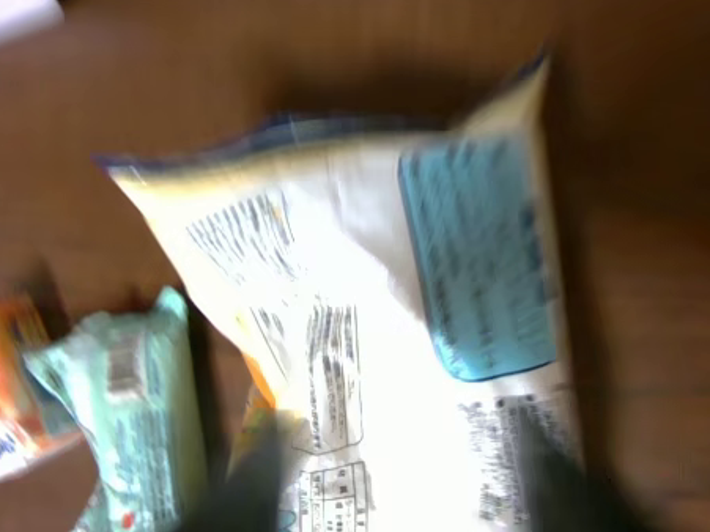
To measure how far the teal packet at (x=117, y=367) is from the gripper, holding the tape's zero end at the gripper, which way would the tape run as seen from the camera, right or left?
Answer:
left
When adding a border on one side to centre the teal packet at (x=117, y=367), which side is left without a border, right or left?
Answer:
right
